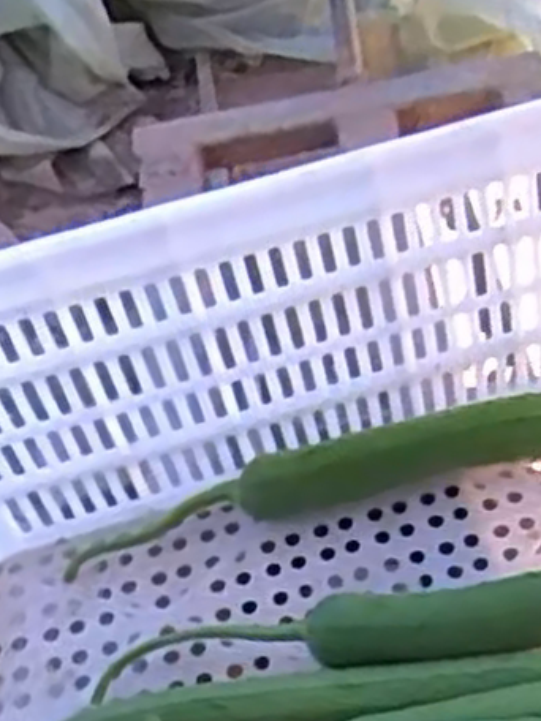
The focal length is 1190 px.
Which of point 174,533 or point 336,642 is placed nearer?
point 336,642

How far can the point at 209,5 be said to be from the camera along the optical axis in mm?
1699

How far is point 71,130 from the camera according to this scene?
160.0 centimetres

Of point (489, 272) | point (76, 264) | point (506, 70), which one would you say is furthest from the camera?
point (506, 70)

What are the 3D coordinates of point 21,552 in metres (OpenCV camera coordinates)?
(-0.182, 0.141, 0.892)

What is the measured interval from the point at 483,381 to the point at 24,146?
855mm

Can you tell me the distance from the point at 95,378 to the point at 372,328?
0.191 meters

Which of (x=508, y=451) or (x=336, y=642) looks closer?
(x=336, y=642)

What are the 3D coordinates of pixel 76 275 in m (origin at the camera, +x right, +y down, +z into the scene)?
(-0.119, -0.052, 0.737)

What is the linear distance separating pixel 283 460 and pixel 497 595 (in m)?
0.190

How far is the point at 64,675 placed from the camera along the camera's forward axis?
0.828m

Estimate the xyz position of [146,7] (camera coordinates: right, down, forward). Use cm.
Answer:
(-18.3, -52.2, 174.5)

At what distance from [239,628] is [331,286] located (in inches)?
9.29

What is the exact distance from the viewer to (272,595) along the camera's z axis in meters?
0.840

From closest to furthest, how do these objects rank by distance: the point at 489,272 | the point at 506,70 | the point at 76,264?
the point at 76,264 → the point at 489,272 → the point at 506,70

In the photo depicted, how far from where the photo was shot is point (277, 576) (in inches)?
33.32

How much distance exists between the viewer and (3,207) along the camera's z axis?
1596mm

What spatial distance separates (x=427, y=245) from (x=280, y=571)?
25.3 cm

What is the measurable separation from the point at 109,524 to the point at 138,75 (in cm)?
101.1

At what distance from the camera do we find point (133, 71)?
5.679 feet

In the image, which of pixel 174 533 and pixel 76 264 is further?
pixel 174 533

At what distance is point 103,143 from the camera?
1.568m

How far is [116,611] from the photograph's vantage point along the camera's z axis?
860 mm
